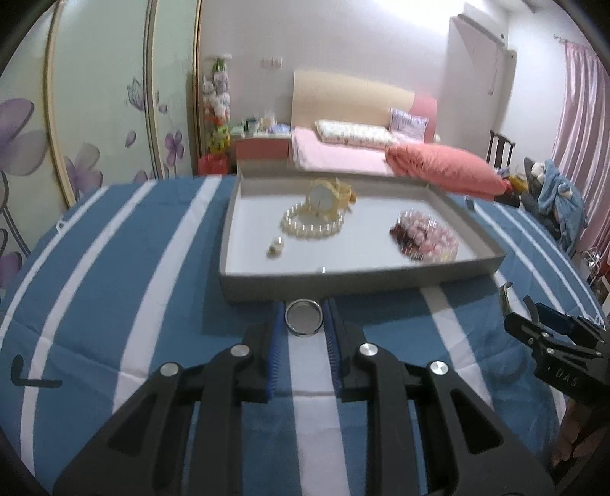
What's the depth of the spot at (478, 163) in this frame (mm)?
1061 mm
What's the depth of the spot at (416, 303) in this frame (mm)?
196 mm
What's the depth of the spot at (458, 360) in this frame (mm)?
148 mm
